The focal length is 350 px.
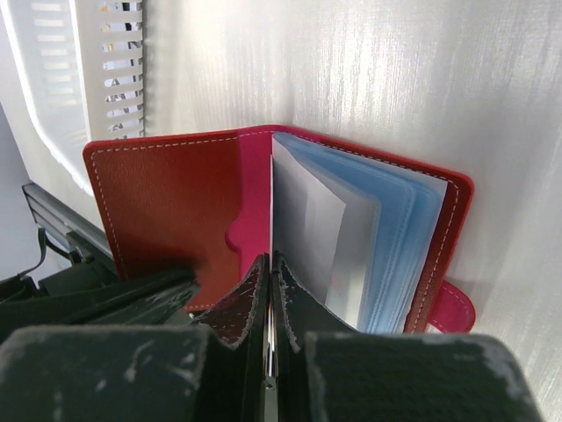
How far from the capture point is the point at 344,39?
0.12 m

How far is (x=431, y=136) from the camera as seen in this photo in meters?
0.11

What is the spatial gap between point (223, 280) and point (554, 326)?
0.14 meters

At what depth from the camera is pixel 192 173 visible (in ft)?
0.46

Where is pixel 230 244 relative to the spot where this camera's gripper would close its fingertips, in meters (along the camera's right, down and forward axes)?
(-0.021, -0.005, 0.019)

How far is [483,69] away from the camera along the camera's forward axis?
0.10 metres

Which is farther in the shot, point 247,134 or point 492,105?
point 247,134

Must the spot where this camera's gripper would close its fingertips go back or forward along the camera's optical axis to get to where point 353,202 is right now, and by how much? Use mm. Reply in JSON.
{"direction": "back", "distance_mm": 40}

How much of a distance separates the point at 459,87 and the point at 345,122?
4.1 centimetres

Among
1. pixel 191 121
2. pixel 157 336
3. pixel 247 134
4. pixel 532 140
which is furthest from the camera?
pixel 191 121

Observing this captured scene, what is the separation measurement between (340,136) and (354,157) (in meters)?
0.01

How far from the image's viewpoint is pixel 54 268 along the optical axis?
25.03 inches

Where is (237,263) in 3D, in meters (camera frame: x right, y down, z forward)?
(-0.022, 0.025, 0.175)

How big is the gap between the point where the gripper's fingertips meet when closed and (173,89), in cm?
11.8

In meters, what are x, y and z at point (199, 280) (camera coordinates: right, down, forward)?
(-0.041, 0.033, 0.175)

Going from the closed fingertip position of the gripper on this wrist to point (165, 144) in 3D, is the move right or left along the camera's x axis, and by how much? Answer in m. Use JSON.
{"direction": "left", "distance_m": 0.041}

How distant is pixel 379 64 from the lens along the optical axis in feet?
0.37

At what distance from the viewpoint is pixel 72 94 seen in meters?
0.27

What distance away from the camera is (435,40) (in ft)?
0.33

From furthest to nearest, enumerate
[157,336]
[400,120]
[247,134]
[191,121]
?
[191,121] > [247,134] > [400,120] > [157,336]

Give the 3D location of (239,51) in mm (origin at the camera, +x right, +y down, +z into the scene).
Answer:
(-19, -72, 153)

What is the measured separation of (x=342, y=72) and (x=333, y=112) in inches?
0.59

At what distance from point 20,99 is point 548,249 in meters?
0.53

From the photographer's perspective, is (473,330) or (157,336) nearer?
(157,336)

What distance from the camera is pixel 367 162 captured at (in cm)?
12.3

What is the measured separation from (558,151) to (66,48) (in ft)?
0.98
